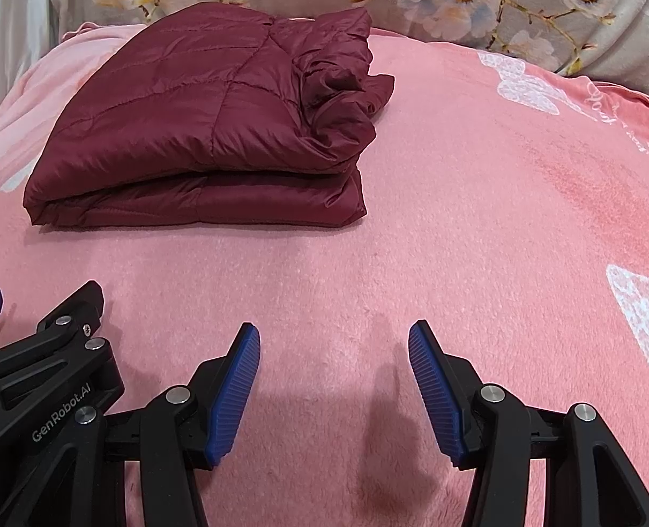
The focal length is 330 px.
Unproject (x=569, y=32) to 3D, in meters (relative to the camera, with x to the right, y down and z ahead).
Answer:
(0.529, -0.493, 0.434)

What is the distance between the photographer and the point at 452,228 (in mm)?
196

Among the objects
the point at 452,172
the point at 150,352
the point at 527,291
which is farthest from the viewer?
the point at 452,172

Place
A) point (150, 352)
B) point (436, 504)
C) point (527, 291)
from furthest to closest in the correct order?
1. point (527, 291)
2. point (150, 352)
3. point (436, 504)

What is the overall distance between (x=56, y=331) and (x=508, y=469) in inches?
5.15

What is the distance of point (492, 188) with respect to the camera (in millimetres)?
228

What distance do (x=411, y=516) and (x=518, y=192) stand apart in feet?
0.766

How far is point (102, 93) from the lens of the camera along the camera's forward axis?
17.7 cm

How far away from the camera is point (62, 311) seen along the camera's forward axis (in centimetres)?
10.2

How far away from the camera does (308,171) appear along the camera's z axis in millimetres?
168

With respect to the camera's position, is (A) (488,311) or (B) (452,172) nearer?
(A) (488,311)

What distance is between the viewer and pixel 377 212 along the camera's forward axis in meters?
0.203

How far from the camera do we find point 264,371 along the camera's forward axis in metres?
0.137

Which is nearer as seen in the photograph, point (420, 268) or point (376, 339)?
point (376, 339)

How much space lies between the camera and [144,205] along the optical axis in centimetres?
17.7

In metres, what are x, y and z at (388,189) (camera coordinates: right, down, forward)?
(0.044, -0.051, 0.221)

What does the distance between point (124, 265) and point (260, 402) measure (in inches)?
4.55

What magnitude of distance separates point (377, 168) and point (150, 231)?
165 millimetres

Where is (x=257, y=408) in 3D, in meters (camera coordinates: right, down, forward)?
(-0.028, 0.060, 0.126)

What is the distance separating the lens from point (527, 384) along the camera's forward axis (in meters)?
0.129

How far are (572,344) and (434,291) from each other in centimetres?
8.7

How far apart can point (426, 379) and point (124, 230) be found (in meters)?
0.197

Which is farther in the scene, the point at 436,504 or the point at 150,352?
the point at 150,352
